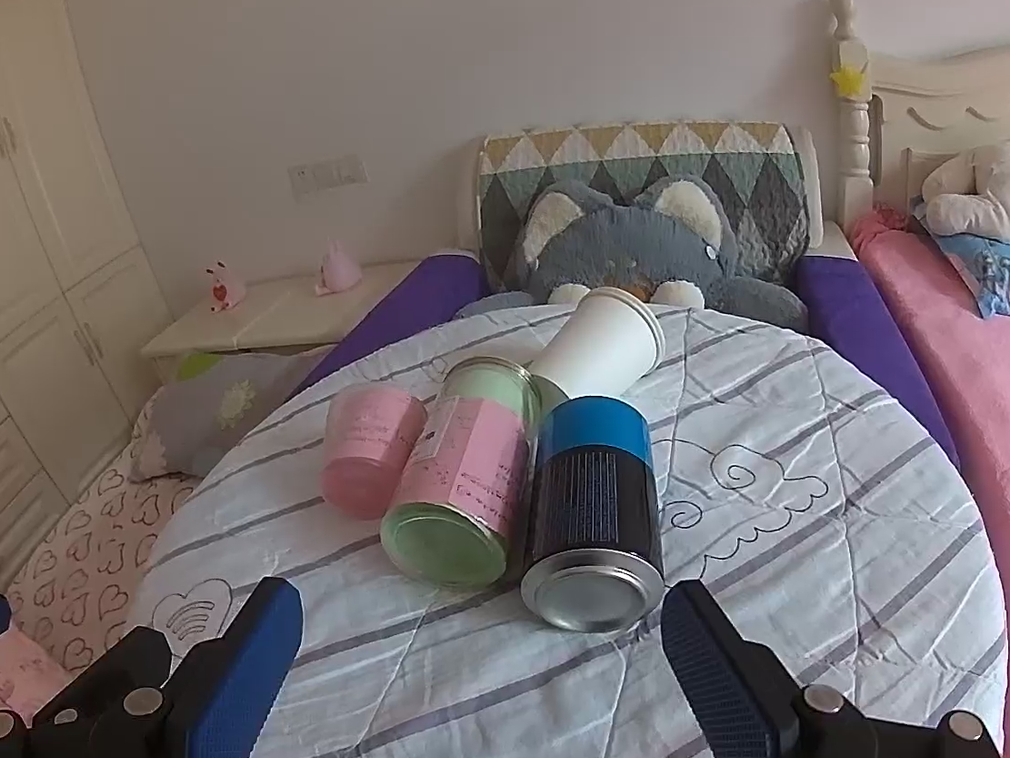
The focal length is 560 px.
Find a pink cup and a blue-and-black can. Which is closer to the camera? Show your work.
Pink cup: pixel (369, 447), depth ≈ 32.9 cm
Blue-and-black can: pixel (595, 515), depth ≈ 23.7 cm
Depths: 23.7 < 32.9
Closer: blue-and-black can
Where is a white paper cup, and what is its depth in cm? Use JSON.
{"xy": [599, 351], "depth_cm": 36.5}
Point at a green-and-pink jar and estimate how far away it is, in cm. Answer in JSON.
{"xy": [467, 488], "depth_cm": 27.1}
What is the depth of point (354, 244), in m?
1.503
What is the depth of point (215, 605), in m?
0.312
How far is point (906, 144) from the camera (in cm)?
79.5
